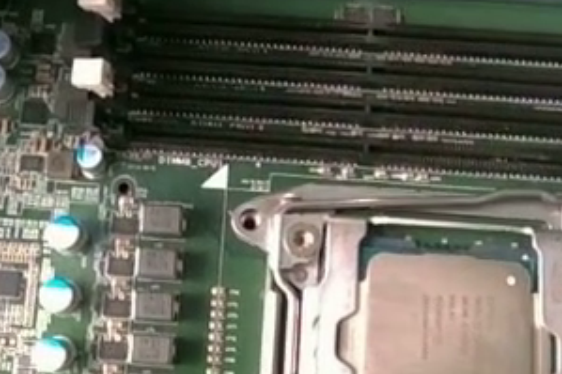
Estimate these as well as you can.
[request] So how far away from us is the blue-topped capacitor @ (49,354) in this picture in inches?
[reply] ~6.8 inches
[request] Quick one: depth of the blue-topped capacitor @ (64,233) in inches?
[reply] ~7.0 inches
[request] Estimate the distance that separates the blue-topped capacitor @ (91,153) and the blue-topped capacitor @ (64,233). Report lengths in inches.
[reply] ~0.8 inches
